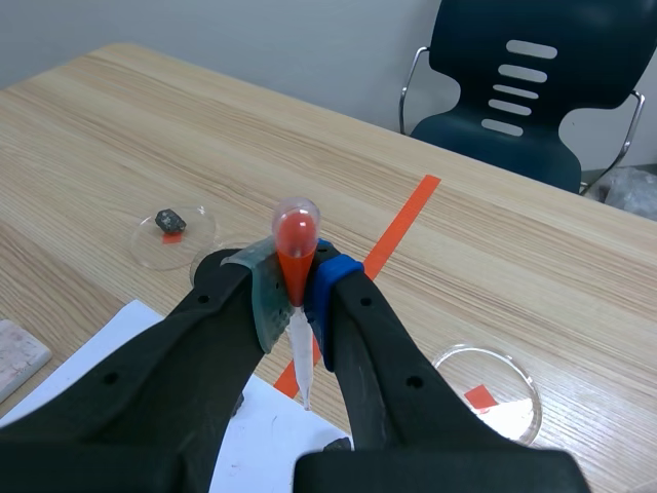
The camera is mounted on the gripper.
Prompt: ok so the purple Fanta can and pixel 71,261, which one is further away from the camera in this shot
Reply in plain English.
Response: This photo doesn't show any purple Fanta can.

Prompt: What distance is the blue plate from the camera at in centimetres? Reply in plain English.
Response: No blue plate in view, so I can't say.

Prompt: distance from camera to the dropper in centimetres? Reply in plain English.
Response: Roughly 10.1 cm from the viewpoint.

